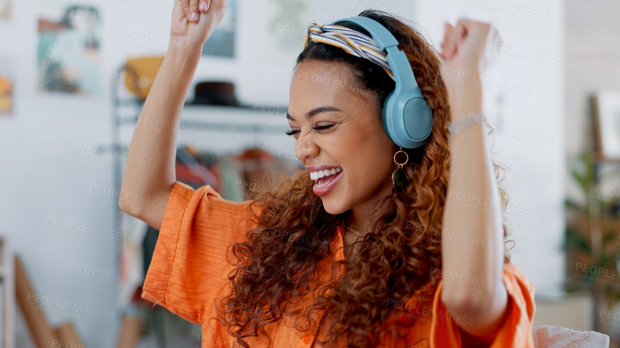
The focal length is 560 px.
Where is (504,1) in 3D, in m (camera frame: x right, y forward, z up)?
(1.17, 3.39, 1.04)

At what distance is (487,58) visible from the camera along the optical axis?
761 mm

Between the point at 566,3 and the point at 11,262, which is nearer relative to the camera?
the point at 11,262

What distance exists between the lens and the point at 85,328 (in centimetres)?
269

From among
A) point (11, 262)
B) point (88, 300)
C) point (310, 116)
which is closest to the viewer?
point (310, 116)

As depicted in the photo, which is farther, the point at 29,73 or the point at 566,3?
the point at 566,3

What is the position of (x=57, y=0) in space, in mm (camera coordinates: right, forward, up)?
(-1180, 2614, 809)

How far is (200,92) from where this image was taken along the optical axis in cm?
268

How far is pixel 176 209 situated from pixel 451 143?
24.0 inches

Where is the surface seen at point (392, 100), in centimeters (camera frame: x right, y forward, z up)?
(14, 97, 13)

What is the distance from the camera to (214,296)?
45.5 inches

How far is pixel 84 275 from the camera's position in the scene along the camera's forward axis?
269 cm

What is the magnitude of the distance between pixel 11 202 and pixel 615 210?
3753 millimetres

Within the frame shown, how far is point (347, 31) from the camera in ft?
3.39

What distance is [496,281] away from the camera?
764mm

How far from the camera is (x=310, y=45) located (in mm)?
1132

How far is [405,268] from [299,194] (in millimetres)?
330

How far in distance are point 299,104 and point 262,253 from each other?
0.31m

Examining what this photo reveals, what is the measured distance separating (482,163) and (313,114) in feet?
1.21

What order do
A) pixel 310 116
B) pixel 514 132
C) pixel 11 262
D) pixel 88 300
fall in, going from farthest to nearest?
pixel 514 132 → pixel 88 300 → pixel 11 262 → pixel 310 116

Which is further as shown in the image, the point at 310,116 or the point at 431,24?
the point at 431,24

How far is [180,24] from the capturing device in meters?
1.14

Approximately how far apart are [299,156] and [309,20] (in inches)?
96.2
